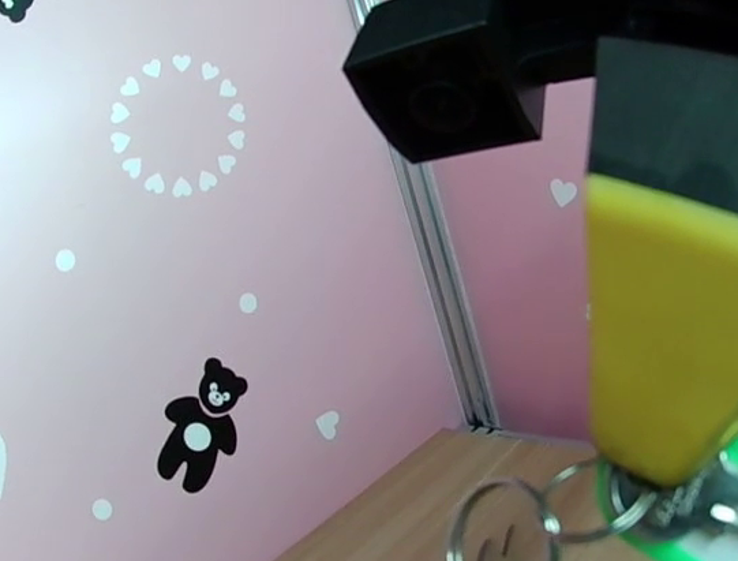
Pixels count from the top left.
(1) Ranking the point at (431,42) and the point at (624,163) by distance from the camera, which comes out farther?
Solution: The point at (431,42), by depth.
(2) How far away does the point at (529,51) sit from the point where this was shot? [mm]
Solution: Depth: 133 millimeters.
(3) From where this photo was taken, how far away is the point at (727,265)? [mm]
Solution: Around 56 millimeters.
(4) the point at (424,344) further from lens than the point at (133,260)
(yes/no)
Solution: yes
